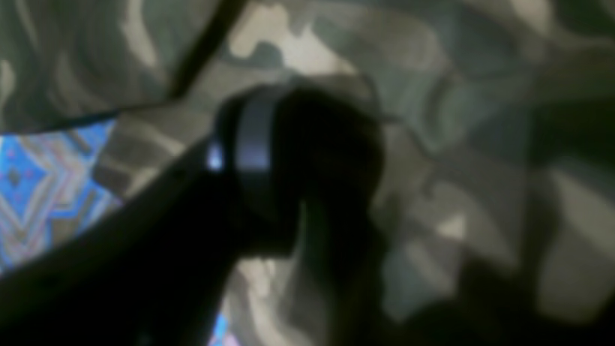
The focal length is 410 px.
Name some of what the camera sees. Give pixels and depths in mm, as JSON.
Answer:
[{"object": "T-shirt", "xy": [411, 19], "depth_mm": 93}]

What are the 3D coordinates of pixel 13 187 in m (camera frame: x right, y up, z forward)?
(-0.108, -0.005, 0.170)

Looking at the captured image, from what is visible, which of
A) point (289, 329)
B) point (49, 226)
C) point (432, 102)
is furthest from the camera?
point (49, 226)

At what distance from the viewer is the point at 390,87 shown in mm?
89

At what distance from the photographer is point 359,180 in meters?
0.098

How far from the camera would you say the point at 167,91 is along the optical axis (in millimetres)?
123

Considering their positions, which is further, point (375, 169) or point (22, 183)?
point (22, 183)

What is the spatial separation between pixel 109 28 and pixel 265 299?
0.089 metres

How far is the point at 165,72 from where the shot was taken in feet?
0.393

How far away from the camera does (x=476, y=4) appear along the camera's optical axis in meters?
0.087

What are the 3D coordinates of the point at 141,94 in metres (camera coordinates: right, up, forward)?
(-0.047, 0.023, 0.125)

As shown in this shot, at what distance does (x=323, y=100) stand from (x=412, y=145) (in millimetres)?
23

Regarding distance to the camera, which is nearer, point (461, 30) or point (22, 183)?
point (461, 30)

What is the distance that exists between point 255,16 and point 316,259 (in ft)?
0.218

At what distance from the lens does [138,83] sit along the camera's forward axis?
12.4cm

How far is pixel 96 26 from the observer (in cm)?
12.7

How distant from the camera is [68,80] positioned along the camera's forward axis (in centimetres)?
13.6

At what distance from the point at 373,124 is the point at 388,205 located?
0.019 m
